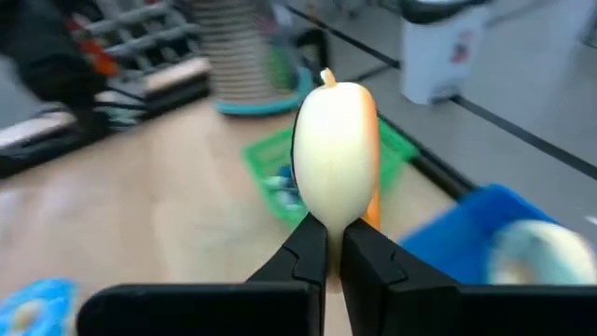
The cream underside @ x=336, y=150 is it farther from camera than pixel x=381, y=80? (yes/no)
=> No.
